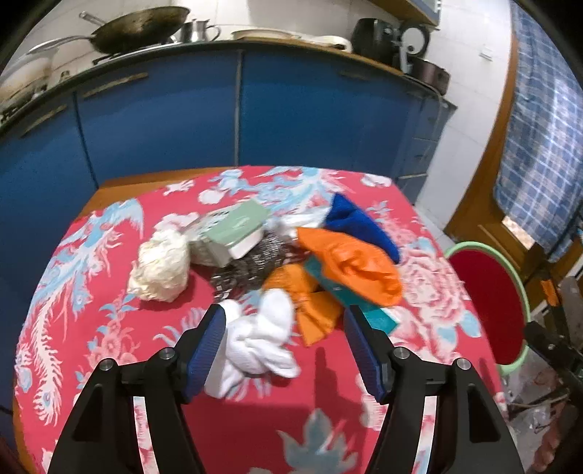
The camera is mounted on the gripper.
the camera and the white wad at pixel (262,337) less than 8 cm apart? No.
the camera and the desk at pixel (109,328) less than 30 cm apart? Yes.
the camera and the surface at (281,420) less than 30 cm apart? Yes.
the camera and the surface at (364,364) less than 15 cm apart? Yes.
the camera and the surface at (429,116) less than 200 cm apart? Yes.
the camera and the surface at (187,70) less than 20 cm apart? No.
